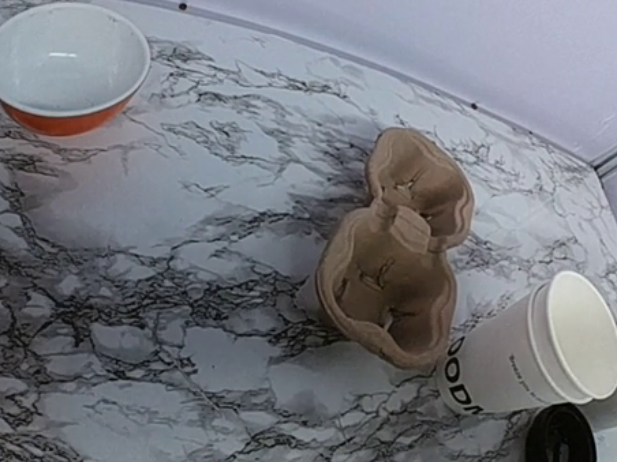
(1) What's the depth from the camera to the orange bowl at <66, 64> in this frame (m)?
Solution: Close to 0.302 meters.
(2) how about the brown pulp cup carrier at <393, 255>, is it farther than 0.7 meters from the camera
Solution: no
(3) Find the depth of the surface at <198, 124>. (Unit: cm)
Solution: Around 36.0 centimeters.
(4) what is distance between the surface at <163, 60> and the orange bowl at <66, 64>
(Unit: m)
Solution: approx 0.096 meters
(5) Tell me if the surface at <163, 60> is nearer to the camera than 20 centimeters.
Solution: no
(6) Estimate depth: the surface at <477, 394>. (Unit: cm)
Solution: Around 29.9 centimeters.
